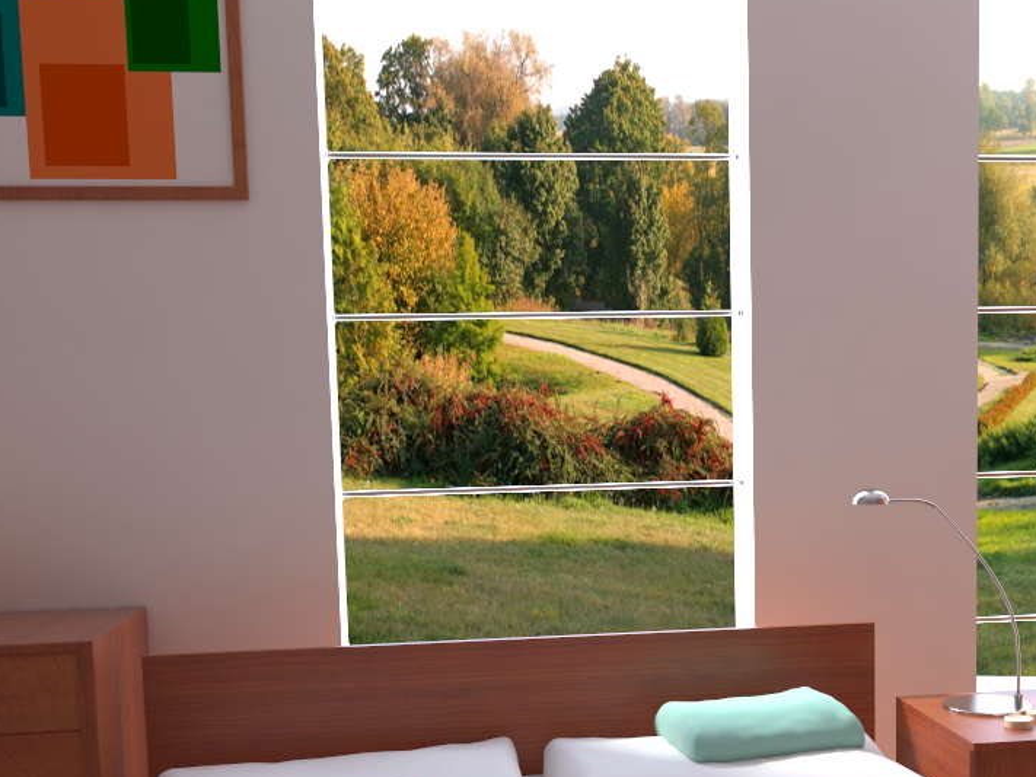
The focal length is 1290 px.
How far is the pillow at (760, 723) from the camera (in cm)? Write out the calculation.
Opposite edges: (660, 736), (854, 714)
Actual size ≈ 35.6 cm
Apparent size = √((854 − 660)² + (736 − 714)²) = 195 px
Distance from the camera = focal length × actual size / apparent size = 1290 × 35.6 / 195 = 235.5 cm
